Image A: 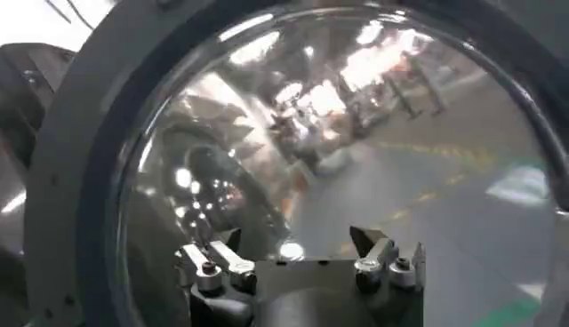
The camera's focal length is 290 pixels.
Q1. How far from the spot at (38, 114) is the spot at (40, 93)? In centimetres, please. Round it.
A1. 4

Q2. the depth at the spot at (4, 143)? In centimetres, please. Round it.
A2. 35

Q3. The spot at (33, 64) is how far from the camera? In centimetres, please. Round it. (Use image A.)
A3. 46

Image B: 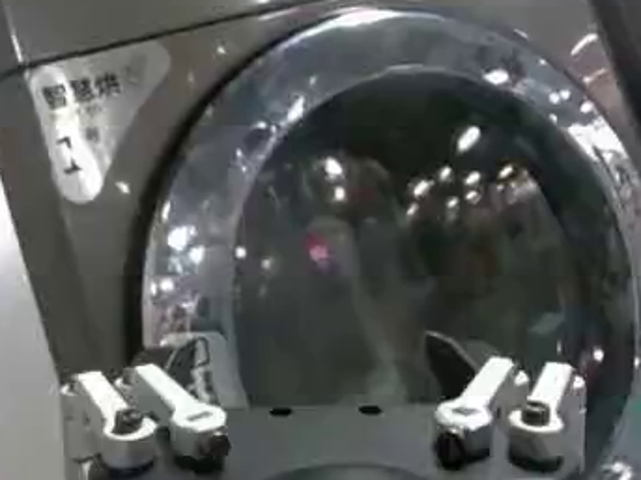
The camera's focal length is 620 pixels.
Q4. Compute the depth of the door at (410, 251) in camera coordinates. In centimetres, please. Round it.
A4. 64

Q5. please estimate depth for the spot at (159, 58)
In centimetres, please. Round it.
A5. 53

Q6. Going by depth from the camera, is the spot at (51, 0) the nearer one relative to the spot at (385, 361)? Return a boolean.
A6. True

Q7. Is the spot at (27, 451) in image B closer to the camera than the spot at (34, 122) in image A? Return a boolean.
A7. False

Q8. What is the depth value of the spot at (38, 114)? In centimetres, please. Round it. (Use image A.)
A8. 44

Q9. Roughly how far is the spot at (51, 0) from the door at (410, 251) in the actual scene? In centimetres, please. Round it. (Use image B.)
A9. 41

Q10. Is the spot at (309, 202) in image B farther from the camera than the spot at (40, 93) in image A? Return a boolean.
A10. True

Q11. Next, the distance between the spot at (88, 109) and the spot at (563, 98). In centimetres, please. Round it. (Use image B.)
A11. 47

